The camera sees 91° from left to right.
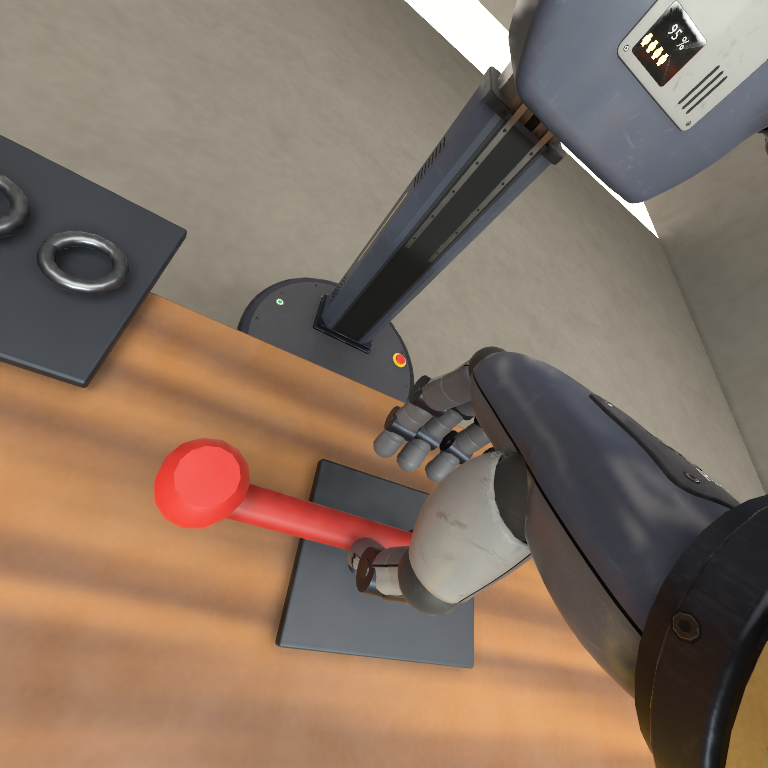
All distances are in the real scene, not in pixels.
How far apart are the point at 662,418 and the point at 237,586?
3244mm

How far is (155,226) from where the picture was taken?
9.52 inches

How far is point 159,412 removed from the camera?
207 mm

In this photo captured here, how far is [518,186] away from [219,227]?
3.532 feet

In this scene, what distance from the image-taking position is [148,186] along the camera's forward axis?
1.236 metres

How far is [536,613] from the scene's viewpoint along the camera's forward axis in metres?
0.288

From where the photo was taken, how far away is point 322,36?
2.305 m

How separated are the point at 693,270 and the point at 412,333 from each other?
15.380 feet

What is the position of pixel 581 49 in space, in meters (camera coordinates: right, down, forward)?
(0.190, -0.321, 0.359)

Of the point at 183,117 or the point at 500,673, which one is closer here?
the point at 500,673

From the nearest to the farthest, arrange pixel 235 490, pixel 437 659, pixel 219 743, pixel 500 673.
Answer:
pixel 235 490
pixel 219 743
pixel 437 659
pixel 500 673

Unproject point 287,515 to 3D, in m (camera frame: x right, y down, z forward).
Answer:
(-0.041, 0.056, 0.159)

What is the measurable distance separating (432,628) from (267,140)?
6.379 ft

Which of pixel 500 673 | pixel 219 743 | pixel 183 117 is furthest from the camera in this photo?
pixel 183 117

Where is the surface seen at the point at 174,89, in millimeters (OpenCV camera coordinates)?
(-826, -1161, 1474)

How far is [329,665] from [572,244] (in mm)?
3628

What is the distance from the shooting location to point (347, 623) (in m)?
0.206

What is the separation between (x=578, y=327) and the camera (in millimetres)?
2556

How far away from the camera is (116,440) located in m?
0.191

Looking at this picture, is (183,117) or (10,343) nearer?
(10,343)

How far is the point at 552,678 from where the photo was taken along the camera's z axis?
0.892 feet

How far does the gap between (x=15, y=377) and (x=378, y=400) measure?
20.6 centimetres

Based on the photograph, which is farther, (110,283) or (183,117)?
(183,117)
